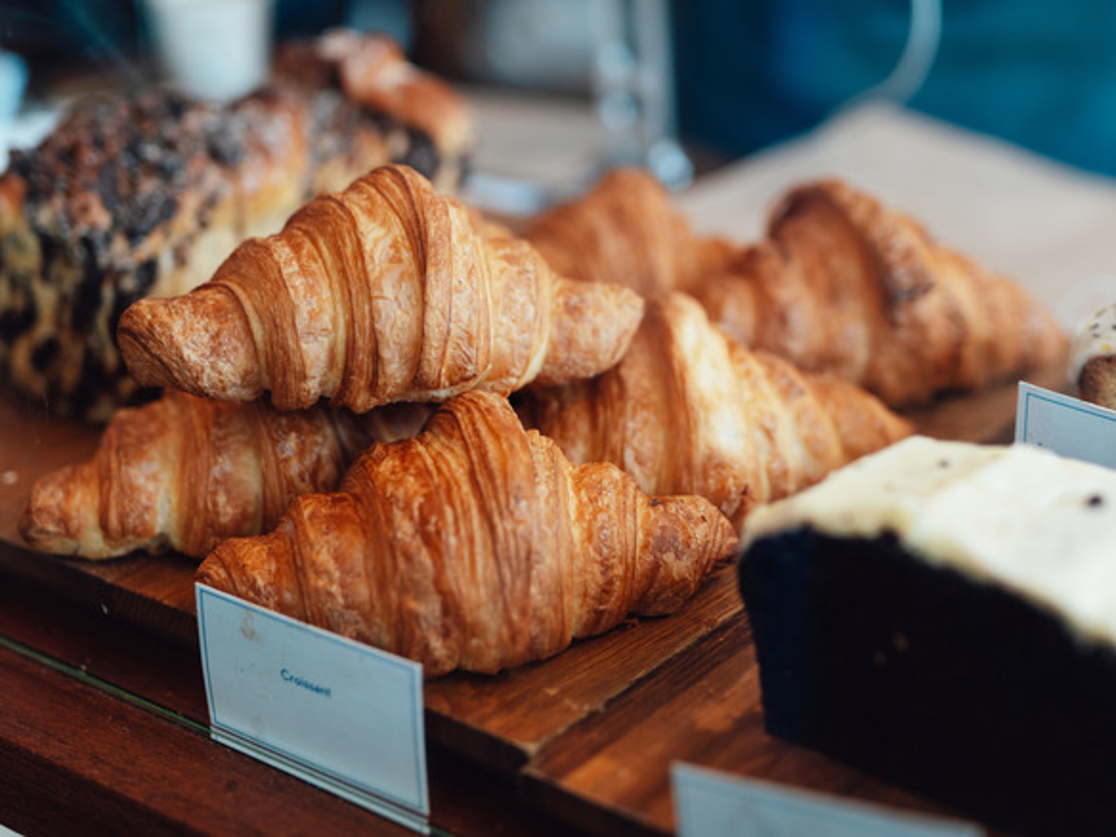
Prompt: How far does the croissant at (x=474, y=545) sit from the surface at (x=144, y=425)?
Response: 14.2 centimeters

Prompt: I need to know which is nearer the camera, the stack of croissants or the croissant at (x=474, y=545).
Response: the croissant

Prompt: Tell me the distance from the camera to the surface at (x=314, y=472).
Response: 65.8 centimeters

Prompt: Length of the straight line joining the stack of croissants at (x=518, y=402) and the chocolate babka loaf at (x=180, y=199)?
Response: 15.5 centimeters

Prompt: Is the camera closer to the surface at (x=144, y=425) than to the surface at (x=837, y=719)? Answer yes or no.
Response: no

